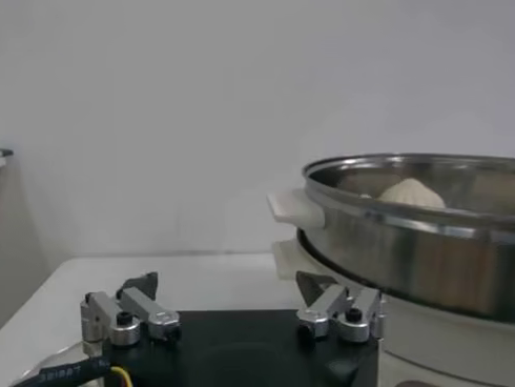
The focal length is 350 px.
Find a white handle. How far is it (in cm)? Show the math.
Location: (296, 211)
Edge pixels: (272, 213), (319, 206)
Size in the image = sqrt((319 - 272)**2 + (213 - 206)**2) = 48 px
True size ~ 4.3 cm
Distance from the camera = focal length * true size / size in the image = 350 * 4.3 / 48 = 31.4 cm
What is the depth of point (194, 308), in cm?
51.5
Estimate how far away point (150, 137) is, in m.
0.64
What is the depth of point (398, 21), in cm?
58.9
